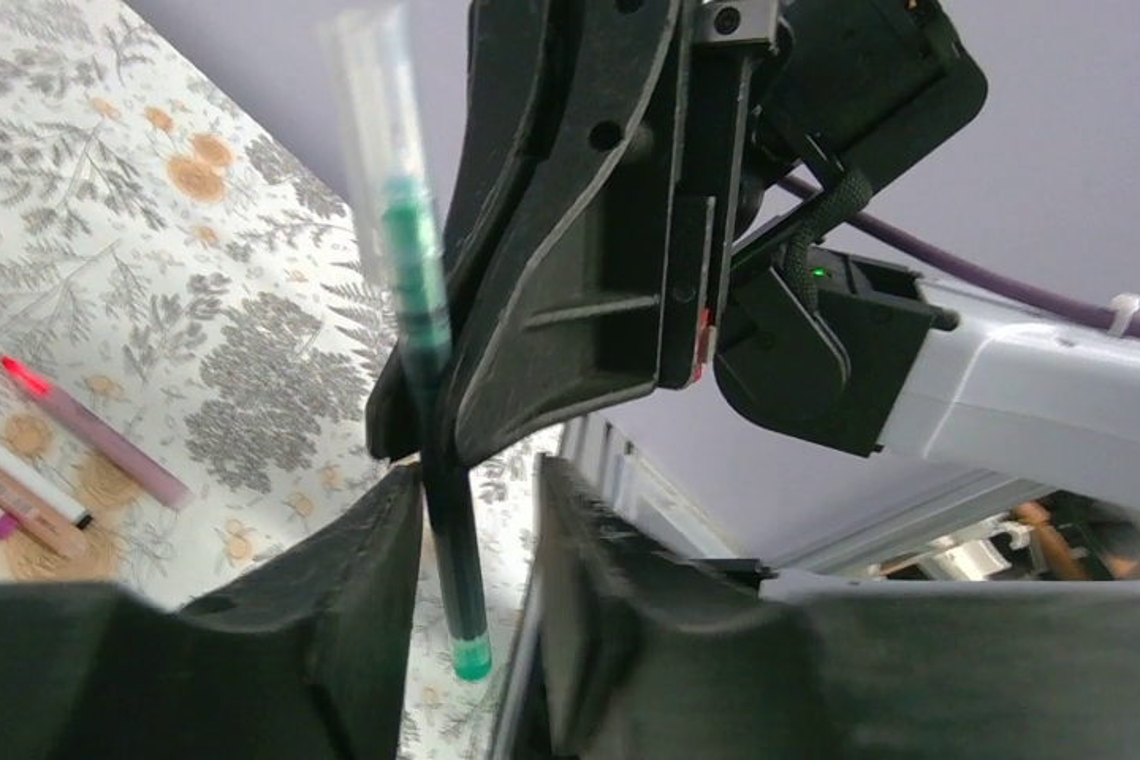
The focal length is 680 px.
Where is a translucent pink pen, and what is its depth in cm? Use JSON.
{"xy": [171, 491], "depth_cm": 32.4}
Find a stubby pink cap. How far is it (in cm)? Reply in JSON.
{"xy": [8, 523], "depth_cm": 27.1}
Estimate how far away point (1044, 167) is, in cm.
47.0
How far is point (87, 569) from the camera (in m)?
0.287
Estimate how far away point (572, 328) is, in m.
0.161
